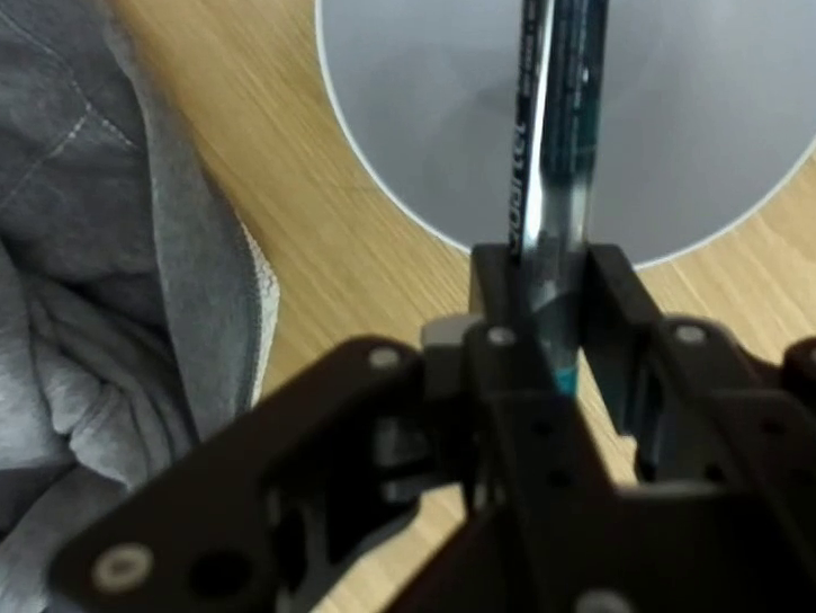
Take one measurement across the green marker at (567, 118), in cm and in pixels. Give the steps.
Physical span: about 1.5 cm
Edge pixels: (515, 115), (598, 121)
Span in pixels = sqrt((598 - 515)^2 + (121 - 115)^2) = 83 px
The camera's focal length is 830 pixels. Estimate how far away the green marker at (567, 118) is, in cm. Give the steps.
Depth = focal length * physical span / span in pixels = 830 * 1.5 / 83 = 15.0 cm
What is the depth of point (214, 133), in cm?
32.1
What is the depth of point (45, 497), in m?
0.285
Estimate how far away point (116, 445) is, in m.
0.272
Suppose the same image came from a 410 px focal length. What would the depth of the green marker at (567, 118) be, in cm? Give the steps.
Depth = focal length * physical span / span in pixels = 410 * 1.5 / 83 = 7.4 cm
